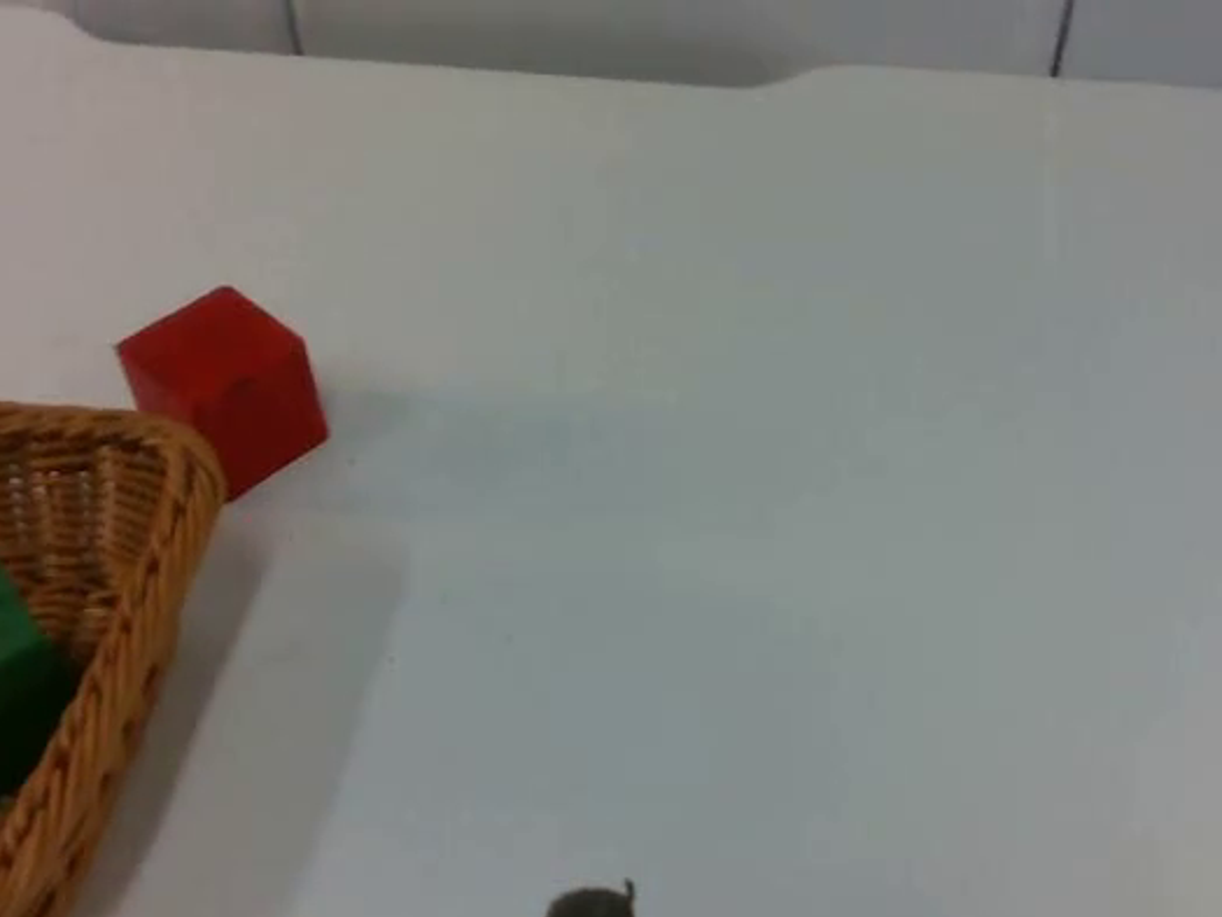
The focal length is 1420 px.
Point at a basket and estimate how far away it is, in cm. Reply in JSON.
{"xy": [96, 502], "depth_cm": 47.5}
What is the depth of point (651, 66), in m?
0.75
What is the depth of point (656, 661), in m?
0.48
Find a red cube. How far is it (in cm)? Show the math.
Position in the image: (220, 367)
Opposite edges: (179, 310), (280, 467)
Size in pixels = √((280 − 179)² + (467 − 310)²) = 187 px
True size ≈ 6.6 cm
Depth = focal length × true size ÷ size in pixels = 1420 × 6.6 ÷ 187 = 50.1 cm
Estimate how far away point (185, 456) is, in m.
0.45
